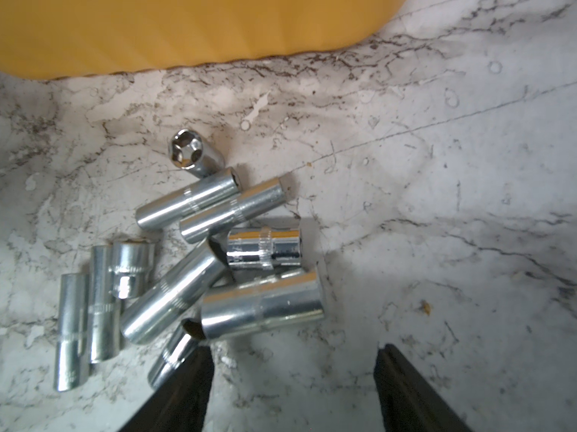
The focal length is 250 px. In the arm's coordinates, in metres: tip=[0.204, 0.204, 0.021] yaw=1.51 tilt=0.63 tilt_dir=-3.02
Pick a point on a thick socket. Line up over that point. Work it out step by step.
Thick socket: pixel (263, 309)
Where the gripper would land: (300, 352)
Gap right in the image ≈ -0.013 m
Gap up in the image ≈ 0.018 m
Image right, in the arm's axes = (cos(yaw), sin(yaw)) = (cos(1.51), sin(1.51)) = (0.061, 0.998)
Image up, in the arm's axes = (-sin(yaw), cos(yaw)) = (-0.998, 0.061)
Move = gap right * image right + gap up * image up = -0.013 * (0.061, 0.998) + 0.018 * (-0.998, 0.061) = (-0.019, -0.012) m
New position = tip + move = (0.204, 0.204) + (-0.019, -0.012) = (0.185, 0.192) m
Distance to move = sqrt((-0.019)^2 + (-0.012)^2) = 0.022 m
Lined up before the move (within 0.02 m)? 0.022 >= 0.02, so no
